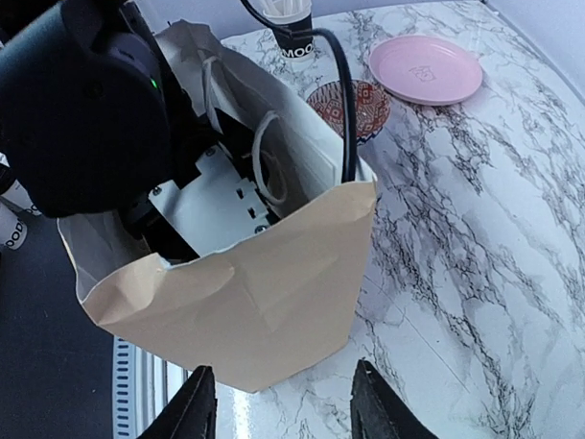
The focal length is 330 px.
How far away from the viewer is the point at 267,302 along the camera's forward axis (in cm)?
16.0

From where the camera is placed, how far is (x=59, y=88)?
71 millimetres

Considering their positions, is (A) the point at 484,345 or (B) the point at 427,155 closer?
(A) the point at 484,345

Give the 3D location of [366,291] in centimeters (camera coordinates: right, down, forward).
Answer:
(8.3, 8.0, 35.7)

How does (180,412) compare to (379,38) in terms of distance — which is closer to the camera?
(180,412)

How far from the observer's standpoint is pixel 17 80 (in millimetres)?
63

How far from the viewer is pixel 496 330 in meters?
0.302

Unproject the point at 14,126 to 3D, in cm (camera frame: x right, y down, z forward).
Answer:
(-8.2, -2.7, 7.1)

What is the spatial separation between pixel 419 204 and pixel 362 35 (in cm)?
41.7

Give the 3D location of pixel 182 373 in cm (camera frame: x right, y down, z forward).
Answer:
(-12.8, 18.2, 34.8)

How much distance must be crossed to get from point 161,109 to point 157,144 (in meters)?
0.012

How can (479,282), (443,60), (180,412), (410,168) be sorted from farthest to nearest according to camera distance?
(443,60), (410,168), (479,282), (180,412)

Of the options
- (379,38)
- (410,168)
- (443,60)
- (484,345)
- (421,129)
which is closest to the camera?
(484,345)

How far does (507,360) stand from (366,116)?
1.224 feet

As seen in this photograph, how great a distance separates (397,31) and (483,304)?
561mm

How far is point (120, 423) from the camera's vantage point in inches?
12.73

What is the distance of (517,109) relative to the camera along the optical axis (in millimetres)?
441

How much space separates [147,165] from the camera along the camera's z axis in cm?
10.0

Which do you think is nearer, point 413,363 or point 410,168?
point 413,363

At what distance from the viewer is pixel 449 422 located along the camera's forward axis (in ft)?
0.881

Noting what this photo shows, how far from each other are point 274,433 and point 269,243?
0.274 metres

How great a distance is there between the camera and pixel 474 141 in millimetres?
427

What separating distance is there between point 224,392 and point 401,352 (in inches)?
7.68
